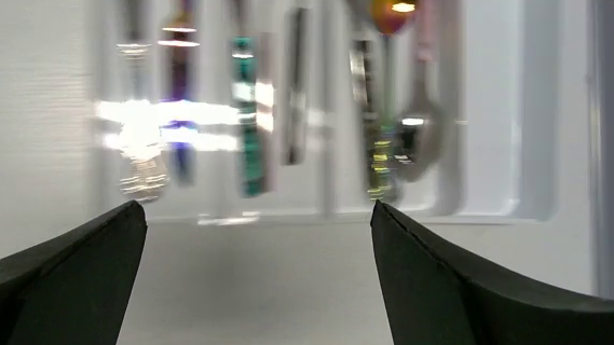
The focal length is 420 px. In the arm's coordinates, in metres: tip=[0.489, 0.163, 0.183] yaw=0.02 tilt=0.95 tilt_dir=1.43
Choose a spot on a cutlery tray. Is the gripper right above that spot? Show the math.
Cutlery tray: at (491, 63)
Going straight down, the gripper lands at: (219, 198)
Offset right in the picture ≈ 0.234 m
Offset up in the picture ≈ 0.117 m
Picture right, in the arm's axes = (cos(yaw), sin(yaw)) = (cos(0.02), sin(0.02)) = (1.000, 0.020)
Picture up, in the arm's axes = (-sin(yaw), cos(yaw)) = (-0.020, 1.000)
Move = offset right · picture right + offset up · picture up = 0.234 · (1.000, 0.020) + 0.117 · (-0.020, 1.000) = (0.232, 0.122) m
Target = tip + move = (0.489, 0.163) + (0.232, 0.122) = (0.721, 0.285) m
Distance to move = √(0.232² + 0.122²) = 0.262 m
Lined up (within 0.02 m)? 0.262 ≥ 0.02, so no
